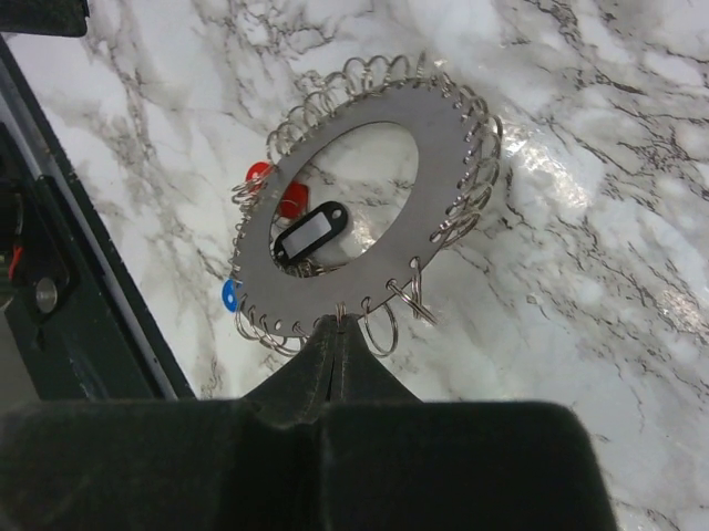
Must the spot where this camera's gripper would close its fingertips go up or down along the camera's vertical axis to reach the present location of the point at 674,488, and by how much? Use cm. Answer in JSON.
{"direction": "down", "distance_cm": 7.1}

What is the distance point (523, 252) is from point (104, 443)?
7.71 inches

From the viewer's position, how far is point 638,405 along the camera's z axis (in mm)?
181

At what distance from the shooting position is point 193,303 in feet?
0.980

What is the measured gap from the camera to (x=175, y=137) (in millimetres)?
305

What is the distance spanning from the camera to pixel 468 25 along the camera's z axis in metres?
0.212

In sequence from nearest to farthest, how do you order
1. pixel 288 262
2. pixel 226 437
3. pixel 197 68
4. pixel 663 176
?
1. pixel 226 437
2. pixel 663 176
3. pixel 288 262
4. pixel 197 68

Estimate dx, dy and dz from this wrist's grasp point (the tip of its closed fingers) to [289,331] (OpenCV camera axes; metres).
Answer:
(-0.021, 0.006, 0.028)

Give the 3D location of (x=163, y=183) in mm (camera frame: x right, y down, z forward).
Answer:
(-140, -61, 312)

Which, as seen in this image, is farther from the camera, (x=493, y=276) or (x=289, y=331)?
(x=493, y=276)

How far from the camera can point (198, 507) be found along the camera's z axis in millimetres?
30

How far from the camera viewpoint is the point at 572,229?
19.2 cm

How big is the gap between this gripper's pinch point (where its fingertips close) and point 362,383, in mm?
62

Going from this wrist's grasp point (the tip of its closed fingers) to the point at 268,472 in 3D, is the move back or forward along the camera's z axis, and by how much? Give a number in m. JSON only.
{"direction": "back", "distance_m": 0.104}

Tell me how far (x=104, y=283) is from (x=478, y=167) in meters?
0.319

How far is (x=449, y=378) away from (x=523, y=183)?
10.2 centimetres

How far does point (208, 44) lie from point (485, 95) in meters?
0.194

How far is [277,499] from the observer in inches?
1.88

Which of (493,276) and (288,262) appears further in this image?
(288,262)

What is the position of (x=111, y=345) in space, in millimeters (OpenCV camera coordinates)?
(-194, 61, 340)

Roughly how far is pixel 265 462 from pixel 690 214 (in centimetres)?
19.7

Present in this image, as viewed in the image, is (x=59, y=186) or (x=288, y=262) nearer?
(x=288, y=262)

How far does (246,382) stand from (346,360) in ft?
0.645

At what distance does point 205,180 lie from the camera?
292 millimetres

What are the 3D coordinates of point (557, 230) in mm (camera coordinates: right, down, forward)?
(90, -17, 195)

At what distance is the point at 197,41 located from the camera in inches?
11.60

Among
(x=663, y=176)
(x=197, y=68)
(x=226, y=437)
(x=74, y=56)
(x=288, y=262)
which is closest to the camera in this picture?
(x=226, y=437)
